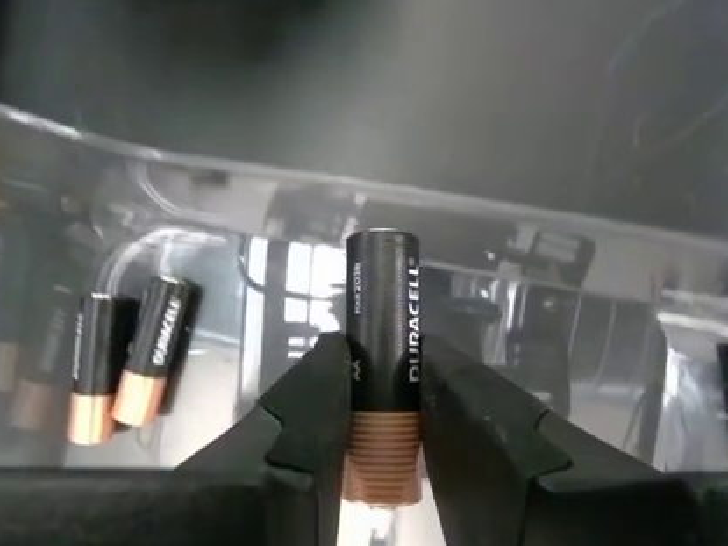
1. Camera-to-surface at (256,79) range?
20.8cm.
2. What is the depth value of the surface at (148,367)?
18.7cm.
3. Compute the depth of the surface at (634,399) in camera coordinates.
19.4cm.
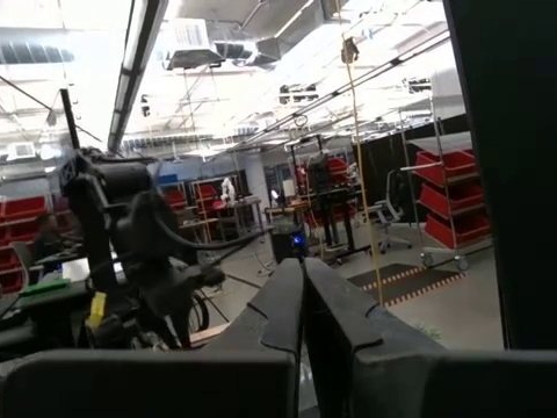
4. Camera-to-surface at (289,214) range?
580.9cm.
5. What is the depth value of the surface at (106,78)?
400.5cm.
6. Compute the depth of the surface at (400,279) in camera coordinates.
421.7cm.
